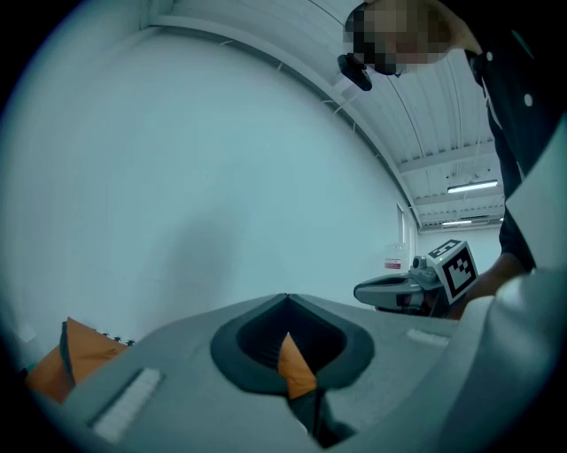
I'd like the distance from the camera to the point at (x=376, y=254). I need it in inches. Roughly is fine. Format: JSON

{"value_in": 52}

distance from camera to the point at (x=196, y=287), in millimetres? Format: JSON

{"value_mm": 439}

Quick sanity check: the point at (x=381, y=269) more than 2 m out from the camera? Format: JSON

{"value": false}

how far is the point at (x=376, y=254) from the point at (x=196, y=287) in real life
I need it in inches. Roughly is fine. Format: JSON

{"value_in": 64}

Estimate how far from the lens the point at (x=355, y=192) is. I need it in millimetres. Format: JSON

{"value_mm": 1140}

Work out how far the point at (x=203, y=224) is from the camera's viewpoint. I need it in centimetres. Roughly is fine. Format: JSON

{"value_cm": 48}

